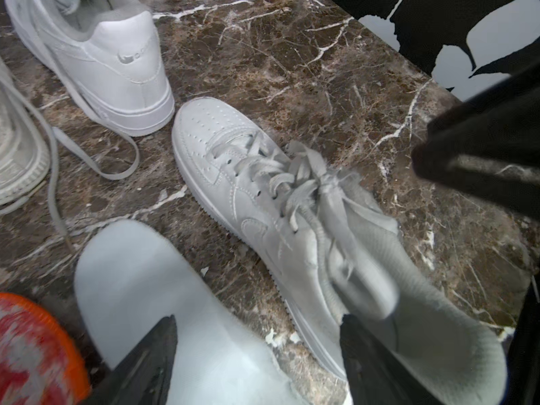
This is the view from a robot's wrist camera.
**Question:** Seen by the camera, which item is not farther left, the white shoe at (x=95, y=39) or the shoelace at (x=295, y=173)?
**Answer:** The shoelace

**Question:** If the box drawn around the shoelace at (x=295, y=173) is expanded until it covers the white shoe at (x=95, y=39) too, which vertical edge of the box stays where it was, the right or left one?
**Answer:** Right

